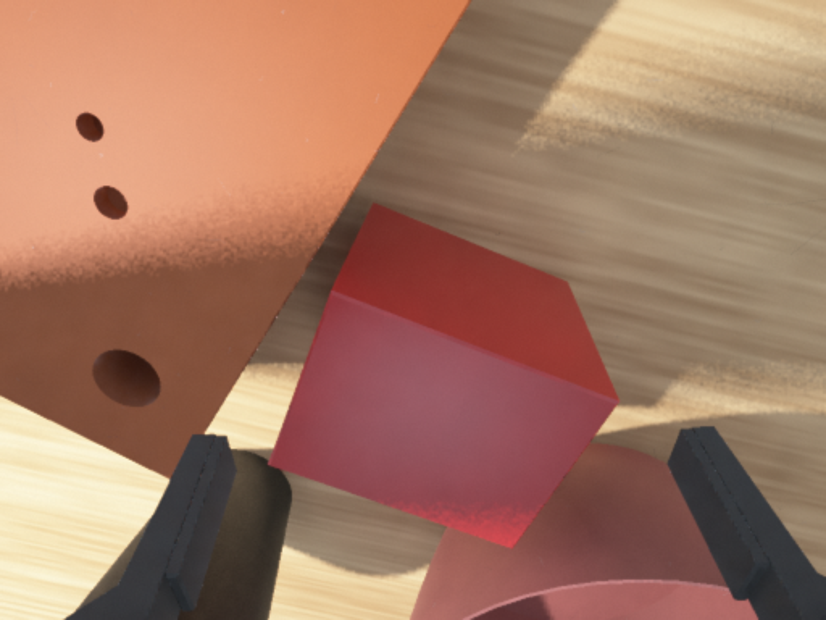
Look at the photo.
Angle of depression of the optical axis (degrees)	62
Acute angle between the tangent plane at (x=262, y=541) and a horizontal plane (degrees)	83
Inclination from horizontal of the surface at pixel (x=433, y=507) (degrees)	0
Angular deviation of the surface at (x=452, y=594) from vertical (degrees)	9
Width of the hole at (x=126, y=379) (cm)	2
